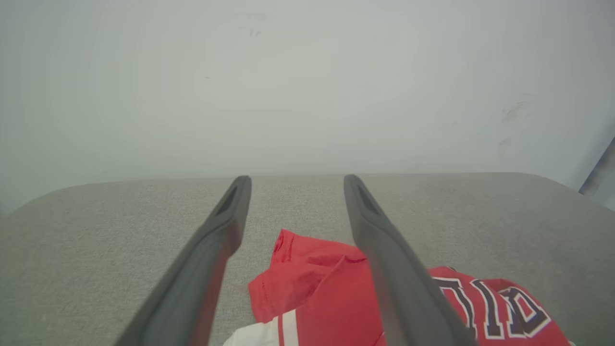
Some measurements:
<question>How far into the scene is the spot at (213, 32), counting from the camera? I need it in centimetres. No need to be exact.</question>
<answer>47</answer>
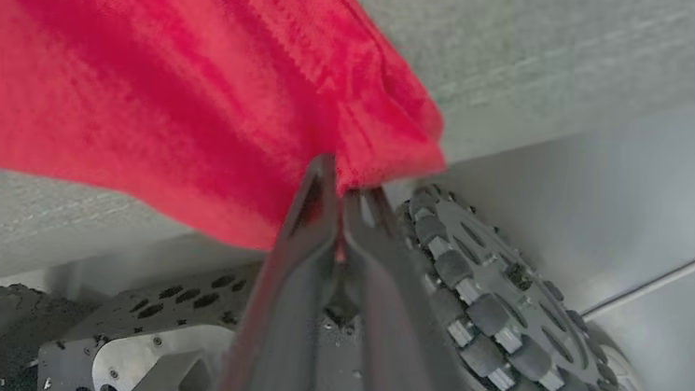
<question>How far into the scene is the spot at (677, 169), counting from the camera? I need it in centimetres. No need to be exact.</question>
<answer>34</answer>
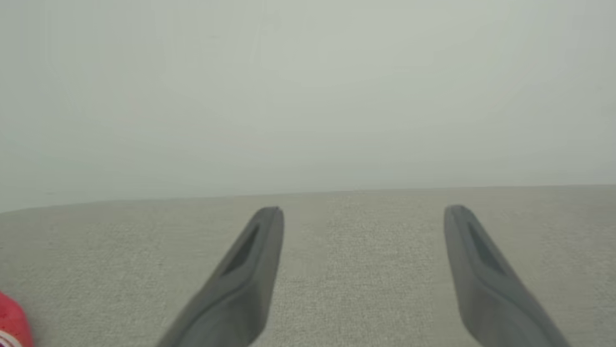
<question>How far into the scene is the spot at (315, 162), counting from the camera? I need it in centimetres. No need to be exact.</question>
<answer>65</answer>
